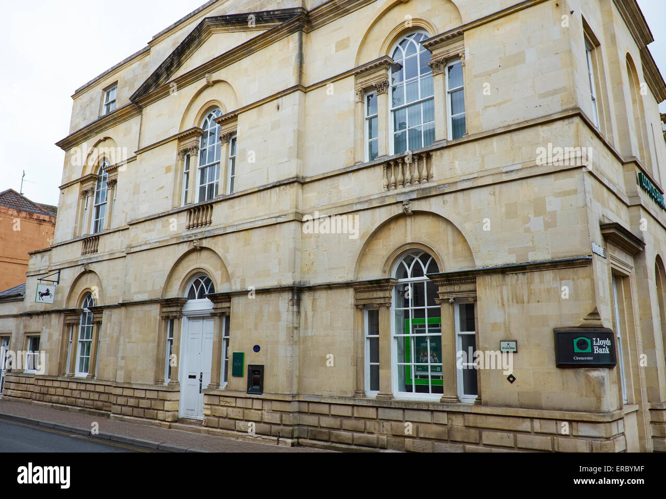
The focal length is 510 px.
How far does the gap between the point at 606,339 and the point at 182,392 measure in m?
11.3

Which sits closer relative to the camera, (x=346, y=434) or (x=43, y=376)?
(x=346, y=434)

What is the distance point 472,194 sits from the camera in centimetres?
1038

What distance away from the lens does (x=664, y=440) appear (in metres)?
10.9

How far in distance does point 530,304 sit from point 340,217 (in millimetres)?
4912

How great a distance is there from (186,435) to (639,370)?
10686 millimetres

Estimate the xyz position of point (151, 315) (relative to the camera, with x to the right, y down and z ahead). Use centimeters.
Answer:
(-569, 207, 1604)

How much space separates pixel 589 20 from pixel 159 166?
13095 mm

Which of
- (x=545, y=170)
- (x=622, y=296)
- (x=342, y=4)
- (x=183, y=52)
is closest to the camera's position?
(x=545, y=170)

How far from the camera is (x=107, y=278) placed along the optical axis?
60.9 ft

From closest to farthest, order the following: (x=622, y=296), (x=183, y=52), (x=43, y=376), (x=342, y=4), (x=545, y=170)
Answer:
(x=545, y=170) → (x=622, y=296) → (x=342, y=4) → (x=183, y=52) → (x=43, y=376)

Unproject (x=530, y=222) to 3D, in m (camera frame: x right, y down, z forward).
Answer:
(3.67, -0.50, 9.52)

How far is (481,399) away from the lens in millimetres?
9599

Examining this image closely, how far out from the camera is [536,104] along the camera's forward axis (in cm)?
989

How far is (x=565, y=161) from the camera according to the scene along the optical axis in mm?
9316

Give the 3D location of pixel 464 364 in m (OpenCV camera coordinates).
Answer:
(2.59, 2.28, 10.17)

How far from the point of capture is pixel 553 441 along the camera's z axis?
8572 millimetres

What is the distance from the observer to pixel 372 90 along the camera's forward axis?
12.7 m

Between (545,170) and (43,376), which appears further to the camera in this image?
(43,376)

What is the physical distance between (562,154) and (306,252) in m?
6.24

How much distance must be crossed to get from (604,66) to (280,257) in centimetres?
906

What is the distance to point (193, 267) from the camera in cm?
1529

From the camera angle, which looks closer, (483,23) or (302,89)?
(483,23)
